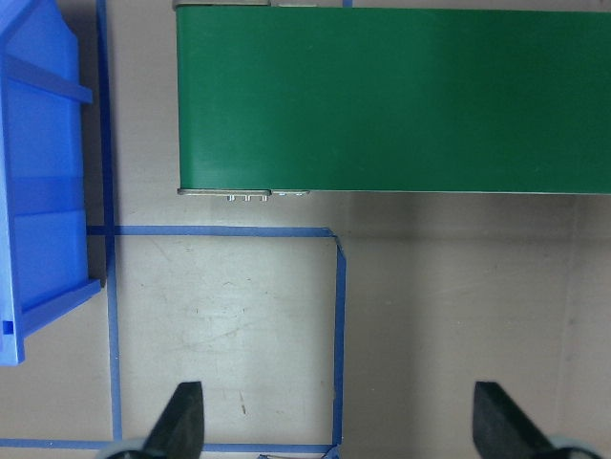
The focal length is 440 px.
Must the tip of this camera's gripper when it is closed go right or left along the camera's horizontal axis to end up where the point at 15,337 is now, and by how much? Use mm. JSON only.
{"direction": "left", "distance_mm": 227}

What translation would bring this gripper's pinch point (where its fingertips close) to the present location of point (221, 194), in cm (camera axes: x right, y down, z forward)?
(-8.7, -8.9, 22.3)

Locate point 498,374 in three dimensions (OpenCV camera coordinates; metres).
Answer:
(0.205, 0.154, 0.477)

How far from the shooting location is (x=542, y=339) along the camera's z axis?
47.2 cm

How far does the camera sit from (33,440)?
48.6cm

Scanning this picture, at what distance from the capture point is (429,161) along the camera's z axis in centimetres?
38.1

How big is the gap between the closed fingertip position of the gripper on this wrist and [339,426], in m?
0.360

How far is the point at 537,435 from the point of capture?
11.2 centimetres

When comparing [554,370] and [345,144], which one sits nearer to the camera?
[345,144]

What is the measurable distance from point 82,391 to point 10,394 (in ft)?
0.260

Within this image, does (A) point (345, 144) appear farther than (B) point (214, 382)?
No

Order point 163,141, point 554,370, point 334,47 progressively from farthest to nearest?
point 554,370 > point 163,141 > point 334,47

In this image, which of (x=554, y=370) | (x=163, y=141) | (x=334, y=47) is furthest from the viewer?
(x=554, y=370)

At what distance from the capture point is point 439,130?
0.378 meters

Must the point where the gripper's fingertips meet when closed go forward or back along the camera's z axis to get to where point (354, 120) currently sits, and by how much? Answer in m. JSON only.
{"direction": "forward", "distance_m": 0.217}

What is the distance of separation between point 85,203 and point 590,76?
0.485 m

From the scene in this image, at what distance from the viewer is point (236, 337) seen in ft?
1.549

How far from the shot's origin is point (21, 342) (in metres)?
0.331

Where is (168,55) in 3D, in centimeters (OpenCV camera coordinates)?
(-13.8, -17.3, 43.7)

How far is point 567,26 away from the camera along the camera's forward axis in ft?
1.207

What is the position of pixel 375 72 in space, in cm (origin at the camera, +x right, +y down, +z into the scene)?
(5.7, -13.4, 37.2)

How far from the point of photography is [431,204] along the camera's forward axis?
45.4 centimetres

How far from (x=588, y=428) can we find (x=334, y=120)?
43.6 centimetres

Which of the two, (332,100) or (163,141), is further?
(163,141)

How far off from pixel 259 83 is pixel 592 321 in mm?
419

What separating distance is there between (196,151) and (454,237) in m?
0.271

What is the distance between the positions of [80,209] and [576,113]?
1.532 ft
